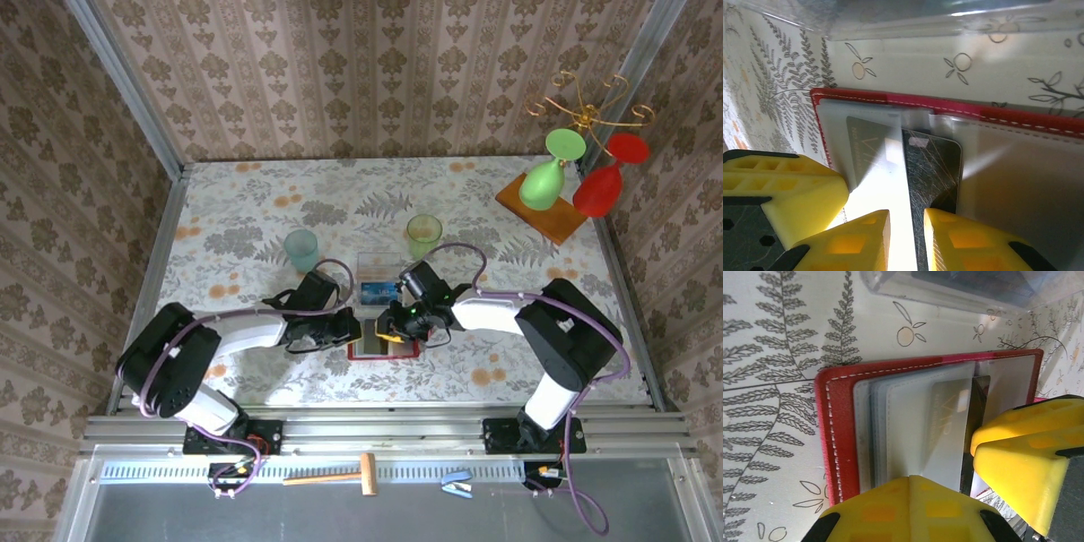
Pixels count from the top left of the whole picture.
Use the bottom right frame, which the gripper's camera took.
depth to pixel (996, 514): 6.1 centimeters
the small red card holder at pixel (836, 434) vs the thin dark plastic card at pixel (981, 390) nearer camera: the small red card holder
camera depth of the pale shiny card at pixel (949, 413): 11.1 centimeters
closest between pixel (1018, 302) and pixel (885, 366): pixel (885, 366)
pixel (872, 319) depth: 7.8 centimeters
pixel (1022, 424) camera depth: 12.0 centimeters
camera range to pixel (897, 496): 7.3 centimeters
